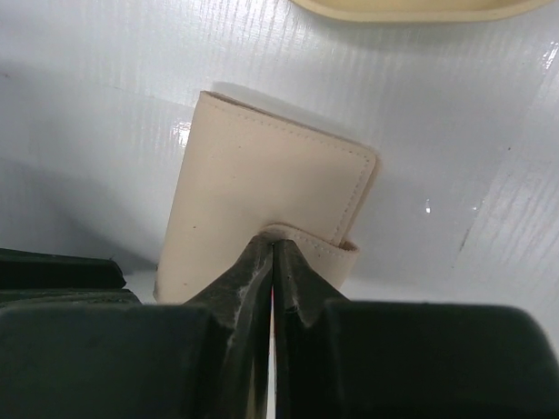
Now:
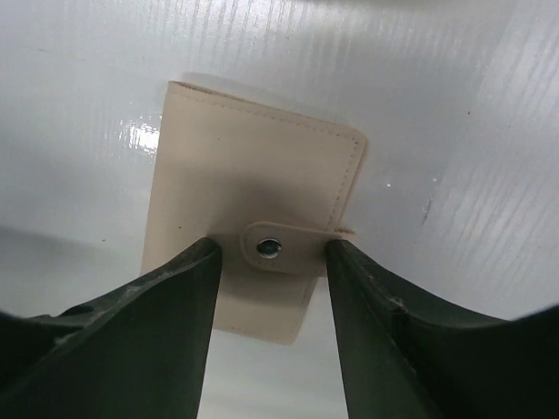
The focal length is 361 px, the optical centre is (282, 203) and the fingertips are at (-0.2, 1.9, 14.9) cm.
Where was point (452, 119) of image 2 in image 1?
[492, 154]
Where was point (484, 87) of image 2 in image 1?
[525, 126]
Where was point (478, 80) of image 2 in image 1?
[520, 119]
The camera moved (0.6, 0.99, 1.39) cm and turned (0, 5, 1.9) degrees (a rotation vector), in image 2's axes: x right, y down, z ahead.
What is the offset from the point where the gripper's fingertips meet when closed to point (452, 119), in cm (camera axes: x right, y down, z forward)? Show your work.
Same point in image 1: (492, 154)
Lens distortion: small
With the camera's turn undone = (492, 154) rotated by (0, -5, -1.9) degrees = (450, 150)
Disparity in y = 150 - 119 = 31 px
Pixels from centre = 150 - 203 = -53 px
Depth = (focal length · move down - pixels from centre · move ahead) / disparity = (361 · 0.99 - (-53) · 1.39) / 31 = (357.39 - (-73.67)) / 31 = 431.06 / 31 = 13.9 cm
Right of the camera = (x - centre x) · depth / focal length = (452 - 282) · 13.9 / 361 = 6.5 cm
Down from the camera = (y - centre y) · depth / focal length = (119 - 203) · 13.9 / 361 = -3.2 cm
Offset = (right, down, depth) - fingertips = (6.5, -3.2, 13.9) - (-0.2, 1.9, 14.9) = (6.7, -5.1, -1.0) cm
Would closing now pinch that exact spot? no
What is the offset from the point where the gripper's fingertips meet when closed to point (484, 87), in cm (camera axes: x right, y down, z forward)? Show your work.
Same point in image 1: (525, 126)
Lens distortion: small
With the camera's turn undone = (525, 126) rotated by (0, -5, -1.9) degrees = (479, 123)
Disparity in y = 123 - 87 = 36 px
Pixels from centre = 123 - 203 = -80 px
Depth = (focal length · move down - pixels from centre · move ahead) / disparity = (361 · 0.99 - (-80) · 1.39) / 36 = (357.39 - (-111.2)) / 36 = 468.59 / 36 = 13.0 cm
Right of the camera = (x - centre x) · depth / focal length = (484 - 282) · 13.0 / 361 = 7.3 cm
Down from the camera = (y - centre y) · depth / focal length = (87 - 203) · 13.0 / 361 = -4.2 cm
Offset = (right, down, depth) - fingertips = (7.3, -4.2, 13.0) - (-0.2, 1.9, 14.9) = (7.5, -6.1, -1.9) cm
Would closing now pinch that exact spot? no
